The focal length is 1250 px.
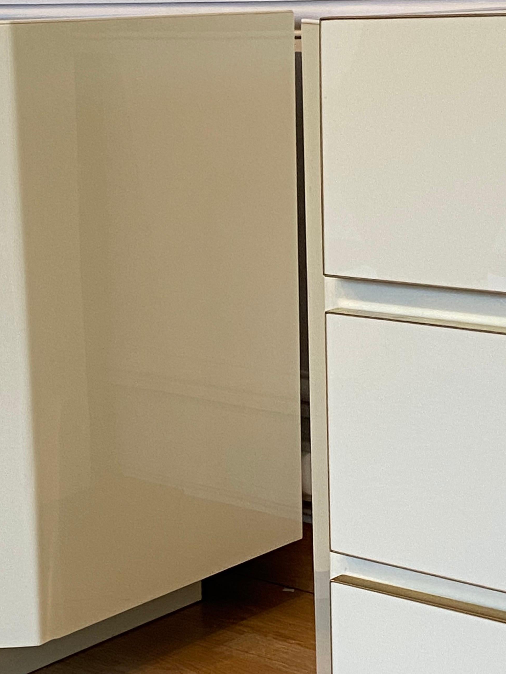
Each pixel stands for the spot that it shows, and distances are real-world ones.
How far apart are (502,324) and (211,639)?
0.74 meters

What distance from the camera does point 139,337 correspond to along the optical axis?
50.7 inches

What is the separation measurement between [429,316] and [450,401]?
60 mm

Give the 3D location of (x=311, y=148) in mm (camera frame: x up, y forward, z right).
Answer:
(133, 892, 41)

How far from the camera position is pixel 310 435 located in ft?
3.85

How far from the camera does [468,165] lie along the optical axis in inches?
31.4

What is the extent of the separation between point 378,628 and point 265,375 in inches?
21.8

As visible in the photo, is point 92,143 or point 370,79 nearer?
point 370,79

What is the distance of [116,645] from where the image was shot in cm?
142

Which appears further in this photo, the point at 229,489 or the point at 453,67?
the point at 229,489

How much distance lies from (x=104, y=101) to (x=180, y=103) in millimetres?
104

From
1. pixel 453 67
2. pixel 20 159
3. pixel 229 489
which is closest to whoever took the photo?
pixel 453 67

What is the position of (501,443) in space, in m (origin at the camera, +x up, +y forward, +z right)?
(-0.07, 0.81, 0.16)

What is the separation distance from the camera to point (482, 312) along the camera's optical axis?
2.70 feet

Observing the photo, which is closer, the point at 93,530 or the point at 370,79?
the point at 370,79

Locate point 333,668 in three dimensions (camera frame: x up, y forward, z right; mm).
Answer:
(-249, 938, 60)

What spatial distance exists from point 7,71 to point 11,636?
54 centimetres

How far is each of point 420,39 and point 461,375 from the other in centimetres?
22

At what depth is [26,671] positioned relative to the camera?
135 cm

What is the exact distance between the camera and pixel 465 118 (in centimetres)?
79

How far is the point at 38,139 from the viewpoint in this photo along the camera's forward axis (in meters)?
1.16

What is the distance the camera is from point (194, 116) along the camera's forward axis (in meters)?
1.31

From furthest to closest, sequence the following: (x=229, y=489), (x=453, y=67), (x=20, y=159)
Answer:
(x=229, y=489)
(x=20, y=159)
(x=453, y=67)
